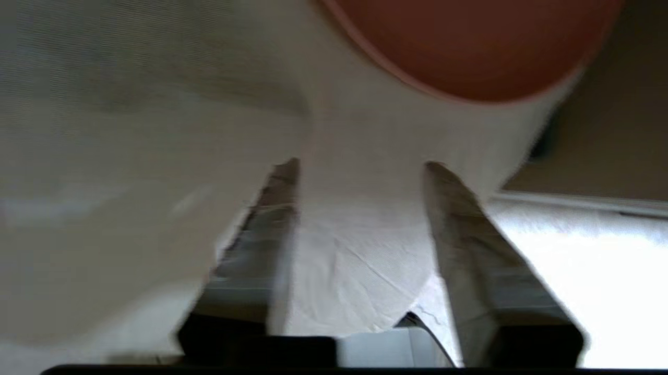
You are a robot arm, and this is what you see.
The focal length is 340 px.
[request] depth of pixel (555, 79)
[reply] ~18.6 cm.
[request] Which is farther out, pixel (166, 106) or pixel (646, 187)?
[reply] Pixel (646, 187).
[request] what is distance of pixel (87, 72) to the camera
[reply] ~14.4 cm.
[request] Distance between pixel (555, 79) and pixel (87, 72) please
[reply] ~23.4 cm.
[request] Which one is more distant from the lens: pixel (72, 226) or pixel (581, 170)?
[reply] Pixel (581, 170).
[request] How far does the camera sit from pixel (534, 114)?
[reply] ~21.8 cm.
